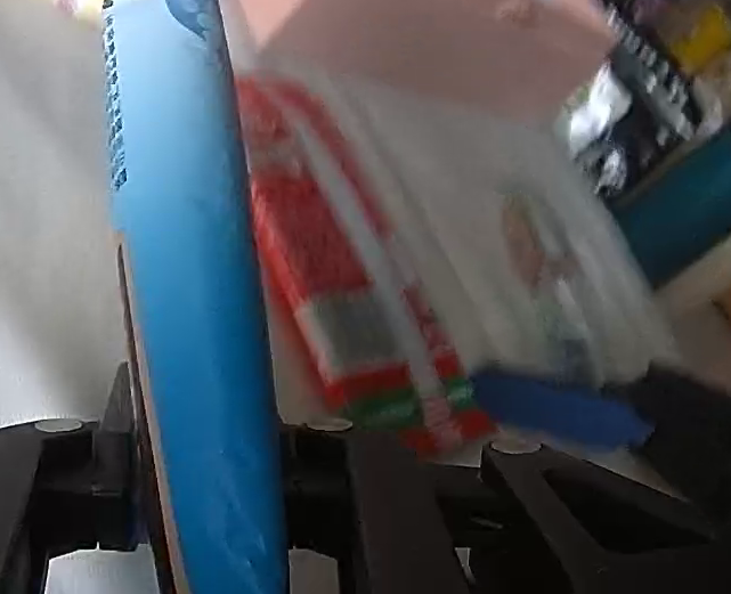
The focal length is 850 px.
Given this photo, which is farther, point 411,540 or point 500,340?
point 500,340

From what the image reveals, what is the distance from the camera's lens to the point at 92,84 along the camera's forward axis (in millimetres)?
233

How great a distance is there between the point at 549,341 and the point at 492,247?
0.143ft

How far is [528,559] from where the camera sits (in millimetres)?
86

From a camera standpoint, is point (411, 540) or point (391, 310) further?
point (391, 310)

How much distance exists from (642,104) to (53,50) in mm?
491

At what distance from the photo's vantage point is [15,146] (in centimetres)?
20.1

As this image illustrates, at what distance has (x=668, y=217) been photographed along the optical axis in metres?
0.575

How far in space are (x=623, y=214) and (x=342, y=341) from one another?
428mm

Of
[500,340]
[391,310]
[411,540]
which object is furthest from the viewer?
[500,340]

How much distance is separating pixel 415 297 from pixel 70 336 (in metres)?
0.121

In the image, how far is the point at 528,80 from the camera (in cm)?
40.0

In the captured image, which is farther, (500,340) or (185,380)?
(500,340)

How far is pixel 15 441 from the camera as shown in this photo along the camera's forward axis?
0.309ft

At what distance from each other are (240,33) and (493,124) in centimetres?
15.0

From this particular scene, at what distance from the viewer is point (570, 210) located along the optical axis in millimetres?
412

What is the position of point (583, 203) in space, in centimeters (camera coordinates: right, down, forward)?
(11.3, -4.5, 42.7)

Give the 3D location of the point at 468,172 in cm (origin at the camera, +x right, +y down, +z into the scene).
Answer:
(4.4, -5.1, 35.7)

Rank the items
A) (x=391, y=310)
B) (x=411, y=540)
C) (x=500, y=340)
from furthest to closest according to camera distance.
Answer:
(x=500, y=340)
(x=391, y=310)
(x=411, y=540)

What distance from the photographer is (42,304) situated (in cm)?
18.4

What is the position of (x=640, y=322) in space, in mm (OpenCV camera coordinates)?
(133, 15, 398)

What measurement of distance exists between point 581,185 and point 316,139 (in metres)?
0.209

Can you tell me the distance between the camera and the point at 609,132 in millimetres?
623
